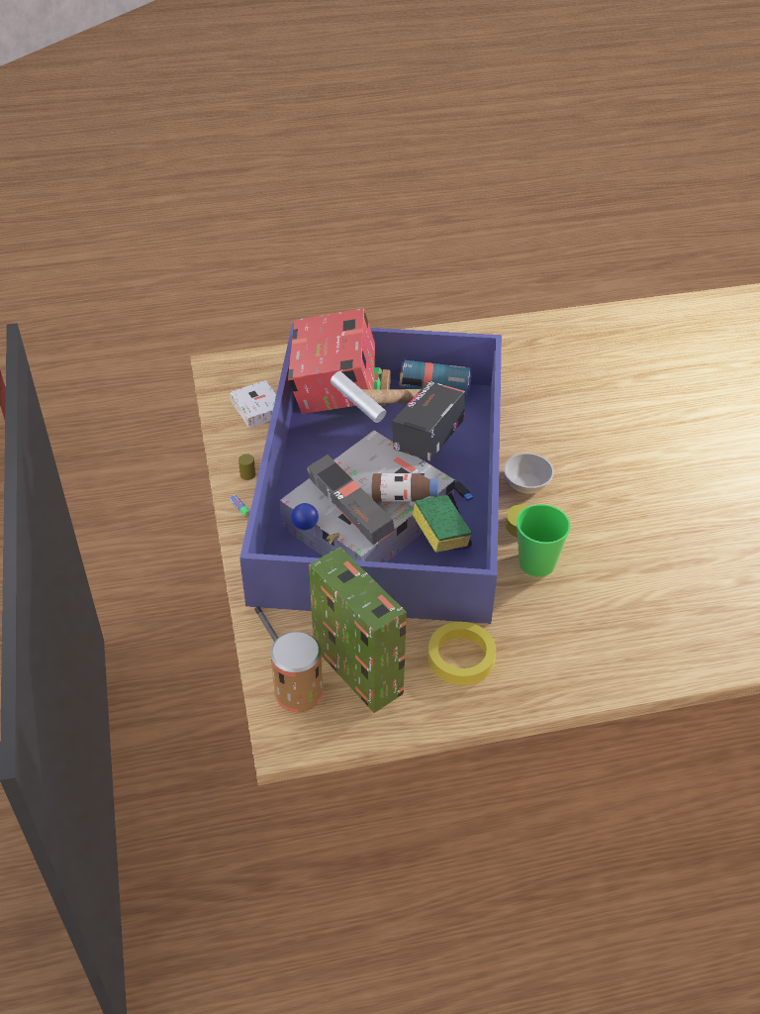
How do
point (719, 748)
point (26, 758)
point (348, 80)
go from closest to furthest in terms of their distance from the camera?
point (26, 758) < point (719, 748) < point (348, 80)

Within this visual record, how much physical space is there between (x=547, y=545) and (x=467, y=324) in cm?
71.3

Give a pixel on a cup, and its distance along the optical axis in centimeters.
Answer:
(540, 530), 193.9 centimeters

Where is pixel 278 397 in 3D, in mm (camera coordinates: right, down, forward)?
(-181, -195, 2057)

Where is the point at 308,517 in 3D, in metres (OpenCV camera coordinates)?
(-0.117, 0.017, 1.875)

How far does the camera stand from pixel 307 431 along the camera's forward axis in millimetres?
2168

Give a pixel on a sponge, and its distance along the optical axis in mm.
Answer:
[441, 523], 1876 mm

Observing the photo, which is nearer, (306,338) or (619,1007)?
(306,338)

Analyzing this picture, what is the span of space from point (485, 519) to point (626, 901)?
0.98 metres

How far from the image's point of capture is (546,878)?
2.48 m

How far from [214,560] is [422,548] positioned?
1250mm

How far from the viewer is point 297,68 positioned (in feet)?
16.73

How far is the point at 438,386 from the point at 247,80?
3.44 metres

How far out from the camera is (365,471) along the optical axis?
2.00 meters

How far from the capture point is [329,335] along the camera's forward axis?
2.09 metres

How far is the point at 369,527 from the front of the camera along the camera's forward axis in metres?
1.86

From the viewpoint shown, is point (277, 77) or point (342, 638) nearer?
point (342, 638)

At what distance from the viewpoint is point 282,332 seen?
12.446 ft

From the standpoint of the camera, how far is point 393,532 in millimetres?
1889
